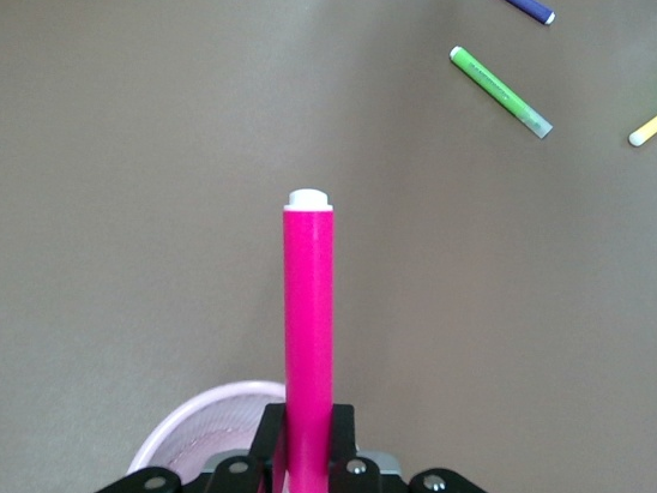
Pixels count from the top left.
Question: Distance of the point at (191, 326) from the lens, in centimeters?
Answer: 27.9 cm.

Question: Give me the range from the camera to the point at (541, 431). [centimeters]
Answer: 30.7 cm.

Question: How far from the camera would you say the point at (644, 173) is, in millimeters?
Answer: 488 mm.

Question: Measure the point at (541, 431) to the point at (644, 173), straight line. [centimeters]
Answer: 33.4 cm.

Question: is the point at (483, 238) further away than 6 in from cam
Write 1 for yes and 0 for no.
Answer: 1

